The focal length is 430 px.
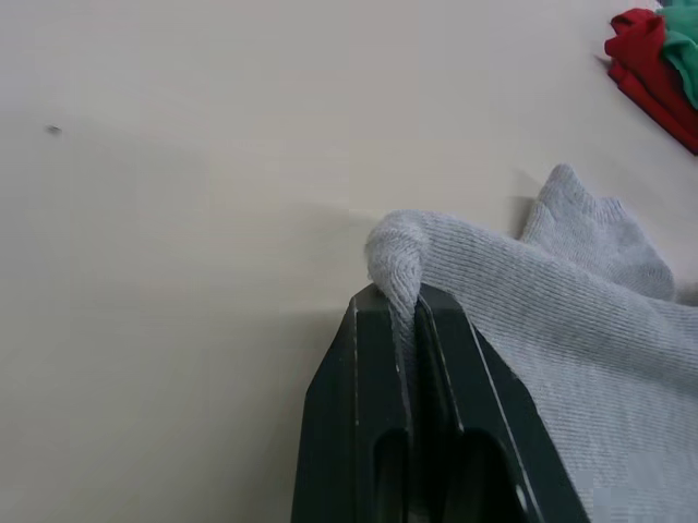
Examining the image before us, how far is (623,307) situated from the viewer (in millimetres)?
118

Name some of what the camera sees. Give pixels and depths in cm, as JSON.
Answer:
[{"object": "socks", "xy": [567, 328], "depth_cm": 11.1}]

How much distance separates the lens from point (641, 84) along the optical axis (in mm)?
334

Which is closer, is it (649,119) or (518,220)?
(518,220)

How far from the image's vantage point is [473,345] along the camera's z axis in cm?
6.8

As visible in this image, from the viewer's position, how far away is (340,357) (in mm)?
67

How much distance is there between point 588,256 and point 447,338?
0.125 metres

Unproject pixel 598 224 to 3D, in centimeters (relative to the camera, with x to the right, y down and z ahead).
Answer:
(10.6, -1.5, 18.1)

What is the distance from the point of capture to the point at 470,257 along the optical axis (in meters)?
0.099

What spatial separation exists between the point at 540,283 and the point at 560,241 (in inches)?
2.51

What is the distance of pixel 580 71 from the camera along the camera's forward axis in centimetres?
31.7

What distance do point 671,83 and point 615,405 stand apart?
0.325 metres

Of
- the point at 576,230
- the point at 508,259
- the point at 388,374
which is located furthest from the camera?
the point at 576,230

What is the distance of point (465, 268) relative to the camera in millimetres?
99

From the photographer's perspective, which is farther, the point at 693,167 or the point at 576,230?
the point at 693,167

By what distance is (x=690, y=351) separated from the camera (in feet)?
0.429

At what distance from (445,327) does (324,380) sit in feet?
0.071

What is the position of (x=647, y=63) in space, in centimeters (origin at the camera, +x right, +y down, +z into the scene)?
(23.1, -15.2, 32.7)
